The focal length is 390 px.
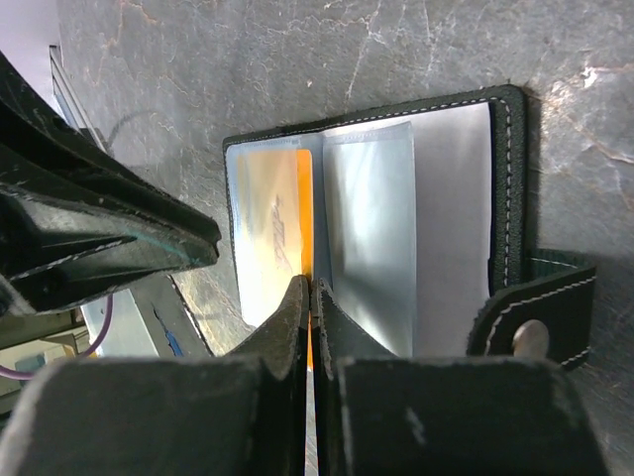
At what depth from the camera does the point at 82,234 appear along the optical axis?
158mm

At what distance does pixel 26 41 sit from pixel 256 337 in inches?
27.87

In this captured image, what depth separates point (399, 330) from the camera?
0.427 feet

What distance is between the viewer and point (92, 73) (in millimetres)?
416

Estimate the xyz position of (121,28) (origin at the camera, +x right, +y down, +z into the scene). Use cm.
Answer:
(-15.9, -17.3, 31.5)

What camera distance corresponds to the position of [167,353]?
378 mm

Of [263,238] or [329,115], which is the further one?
[263,238]

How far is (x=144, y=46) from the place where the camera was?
283 millimetres

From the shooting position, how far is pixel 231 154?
7.63 inches

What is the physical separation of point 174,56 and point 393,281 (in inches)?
8.27

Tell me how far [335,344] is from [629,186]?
2.81 inches

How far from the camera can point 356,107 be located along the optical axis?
0.450 ft

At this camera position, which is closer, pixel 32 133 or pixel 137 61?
pixel 32 133

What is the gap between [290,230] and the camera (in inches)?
6.30

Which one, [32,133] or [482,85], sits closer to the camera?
[482,85]

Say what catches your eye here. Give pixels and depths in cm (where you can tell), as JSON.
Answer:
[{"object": "clear sleeve", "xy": [367, 238]}, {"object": "open card holder", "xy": [506, 178], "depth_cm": 9.8}, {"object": "snap strap", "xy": [534, 303], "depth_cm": 8.0}]

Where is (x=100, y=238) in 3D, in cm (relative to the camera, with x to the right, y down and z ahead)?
(-9.0, 0.0, 16.1)

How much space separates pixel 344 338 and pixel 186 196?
0.217 meters
